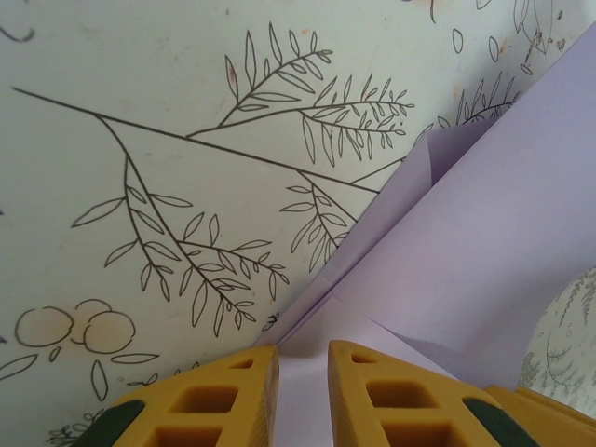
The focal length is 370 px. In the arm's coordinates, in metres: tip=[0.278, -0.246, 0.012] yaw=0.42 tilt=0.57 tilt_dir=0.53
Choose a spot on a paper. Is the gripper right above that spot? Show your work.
Paper: pixel (303, 416)
Spot straight below the gripper: (293, 351)
Error right in the image ≈ 0.003 m
Error up in the image ≈ -0.025 m
Image right, in the arm's axes = (cos(yaw), sin(yaw)) = (cos(0.42), sin(0.42)) = (0.913, 0.408)
Image up, in the arm's axes = (-sin(yaw), cos(yaw)) = (-0.408, 0.913)
Move = error right * image right + error up * image up = 0.003 * (0.913, 0.408) + (-0.025) * (-0.408, 0.913) = (0.013, -0.022) m
Target = tip + move = (0.278, -0.246) + (0.013, -0.022) = (0.291, -0.268) m
Distance to move = sqrt(0.013^2 + (-0.022)^2) = 0.026 m
Lined up (within 0.02 m)? 0.026 >= 0.02, so no
